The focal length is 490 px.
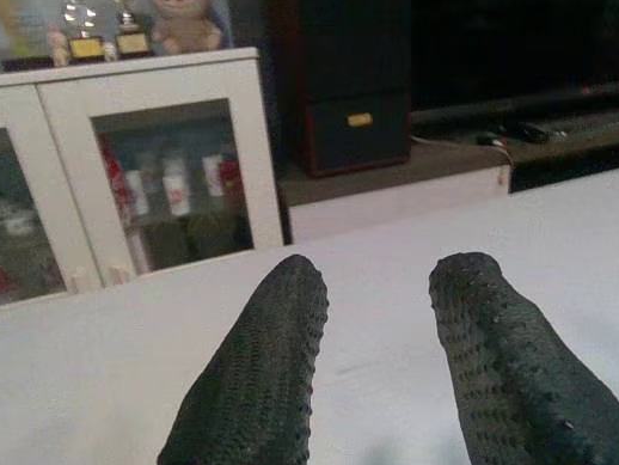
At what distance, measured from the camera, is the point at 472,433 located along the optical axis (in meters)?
0.08

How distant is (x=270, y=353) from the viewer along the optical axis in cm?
6.8

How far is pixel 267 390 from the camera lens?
0.206 feet

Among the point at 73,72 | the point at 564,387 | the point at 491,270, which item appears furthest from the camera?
the point at 73,72

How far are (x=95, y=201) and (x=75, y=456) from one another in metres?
0.67

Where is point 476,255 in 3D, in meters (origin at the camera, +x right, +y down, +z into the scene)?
(0.032, 0.004, 0.091)

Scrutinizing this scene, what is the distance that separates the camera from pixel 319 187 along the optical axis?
38.23 inches

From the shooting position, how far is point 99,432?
27.4 centimetres

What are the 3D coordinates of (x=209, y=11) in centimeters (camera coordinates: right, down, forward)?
(-20.7, -46.1, 104.0)

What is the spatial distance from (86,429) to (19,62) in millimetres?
906

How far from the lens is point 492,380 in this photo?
0.221 feet

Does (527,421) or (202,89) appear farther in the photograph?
(202,89)

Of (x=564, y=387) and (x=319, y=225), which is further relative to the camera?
(x=319, y=225)

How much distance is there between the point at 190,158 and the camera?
0.92 meters

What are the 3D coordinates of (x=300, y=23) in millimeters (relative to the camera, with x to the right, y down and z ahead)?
(-15, -367, 866)

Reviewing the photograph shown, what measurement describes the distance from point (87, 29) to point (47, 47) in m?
0.08

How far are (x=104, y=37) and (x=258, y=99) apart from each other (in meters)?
0.36

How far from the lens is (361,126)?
96.4 cm

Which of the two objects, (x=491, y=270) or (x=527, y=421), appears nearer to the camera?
(x=527, y=421)

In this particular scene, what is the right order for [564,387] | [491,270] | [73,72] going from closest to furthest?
[564,387]
[491,270]
[73,72]

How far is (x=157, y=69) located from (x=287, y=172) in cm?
32.9

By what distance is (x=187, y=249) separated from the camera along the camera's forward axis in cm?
97.2

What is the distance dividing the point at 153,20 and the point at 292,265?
1.07m
